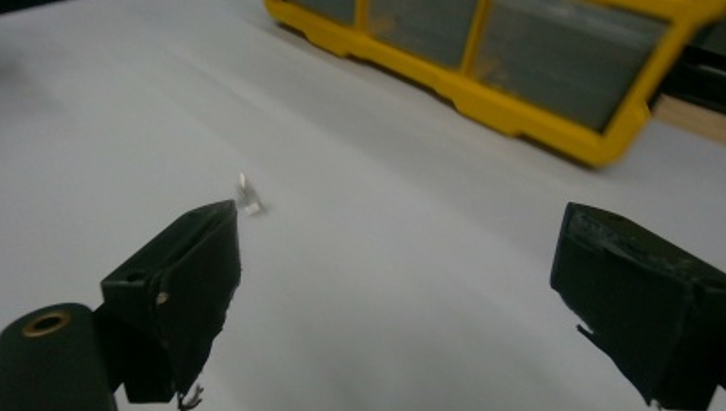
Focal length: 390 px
depth of the spot at pixel x=266, y=264
(in inches) Leave out the unit.
Answer: 9
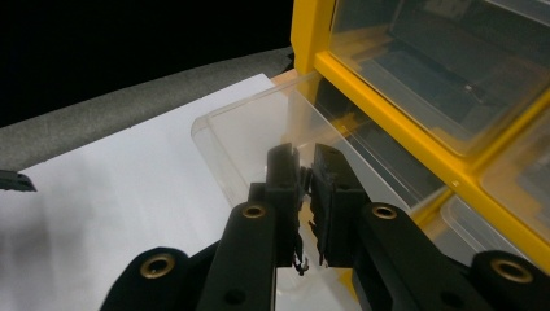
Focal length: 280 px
depth of the spot at pixel x=337, y=288
(in inches) Leave out the unit.
Answer: 12
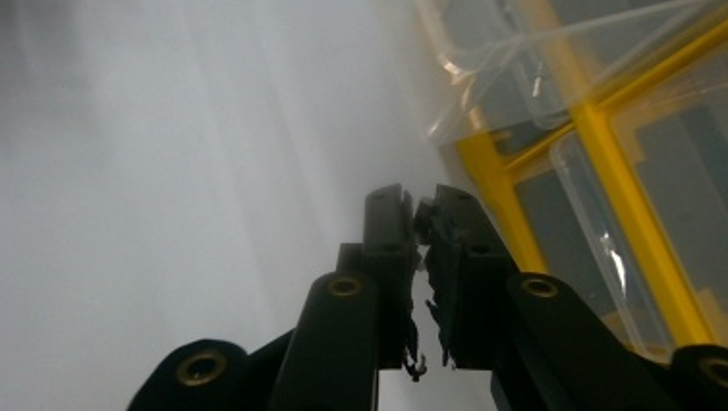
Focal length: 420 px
depth of the spot at pixel x=28, y=136
(in inches) Leave out the unit.
Answer: 11
